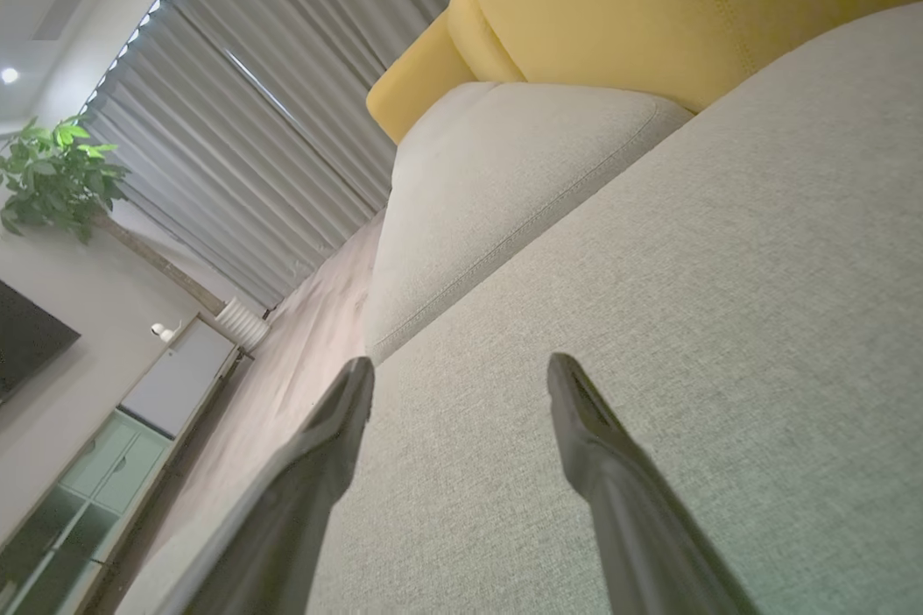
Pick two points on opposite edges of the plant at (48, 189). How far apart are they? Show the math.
Real size ≈ 75.5 cm
Endpoints: (8, 230), (95, 144)
Size in the image = √((95 − 8)² + (230 − 144)²) = 122 px
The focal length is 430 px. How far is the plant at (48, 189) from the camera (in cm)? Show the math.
Distance from the camera = focal length × real size ÷ size in the image = 430 × 75.5 ÷ 122 = 266.1 cm
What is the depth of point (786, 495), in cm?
13.9
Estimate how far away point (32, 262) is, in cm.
250.8
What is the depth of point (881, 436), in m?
0.132
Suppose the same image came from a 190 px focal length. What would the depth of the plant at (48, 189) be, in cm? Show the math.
Distance from the camera = focal length × real size ÷ size in the image = 190 × 75.5 ÷ 122 = 117.6 cm
